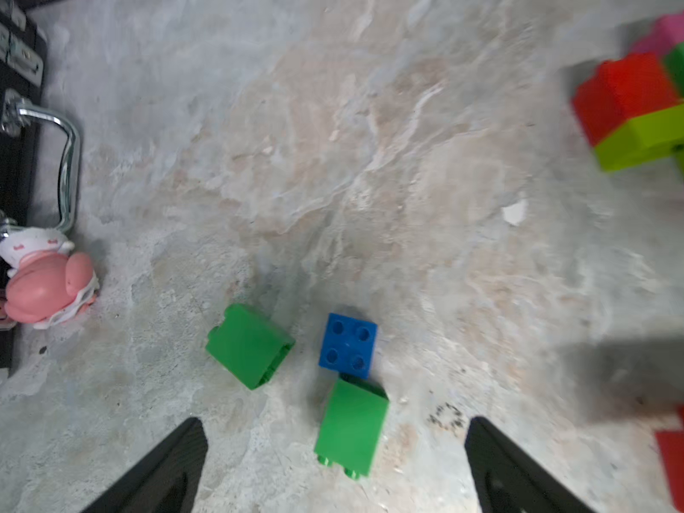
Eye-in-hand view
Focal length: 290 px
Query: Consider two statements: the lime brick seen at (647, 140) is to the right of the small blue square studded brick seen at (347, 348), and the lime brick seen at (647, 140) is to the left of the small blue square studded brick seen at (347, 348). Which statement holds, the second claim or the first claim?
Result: the first claim
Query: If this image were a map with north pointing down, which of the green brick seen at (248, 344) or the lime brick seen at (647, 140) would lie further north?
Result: the green brick
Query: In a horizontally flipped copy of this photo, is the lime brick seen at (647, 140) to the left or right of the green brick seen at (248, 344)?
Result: left
